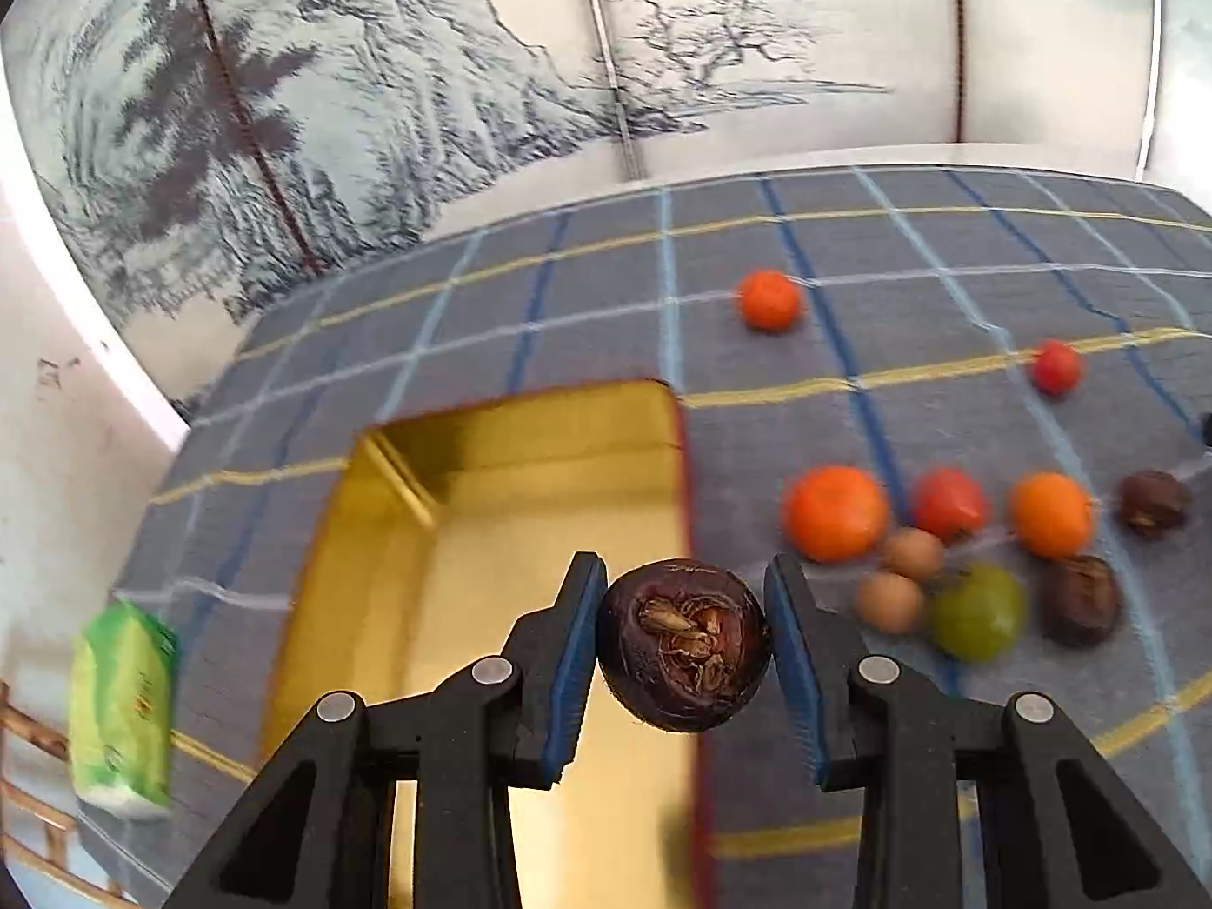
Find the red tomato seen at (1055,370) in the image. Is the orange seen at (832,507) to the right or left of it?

left

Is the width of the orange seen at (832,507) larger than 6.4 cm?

No

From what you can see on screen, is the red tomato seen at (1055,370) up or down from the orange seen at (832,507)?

up

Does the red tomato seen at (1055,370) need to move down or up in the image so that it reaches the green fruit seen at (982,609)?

down

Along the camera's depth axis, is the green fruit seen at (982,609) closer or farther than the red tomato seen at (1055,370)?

closer

